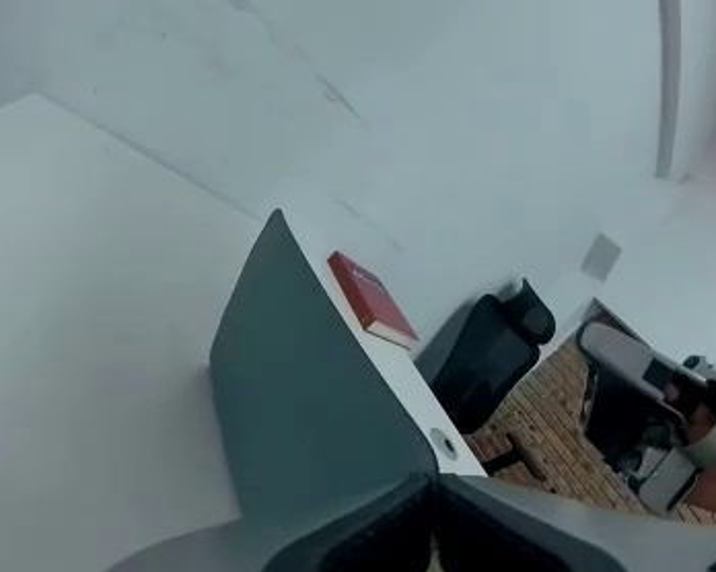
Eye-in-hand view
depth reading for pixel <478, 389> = 121.3 centimeters.
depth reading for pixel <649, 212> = 118.4 centimeters.
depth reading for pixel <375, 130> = 62.7 centimeters.
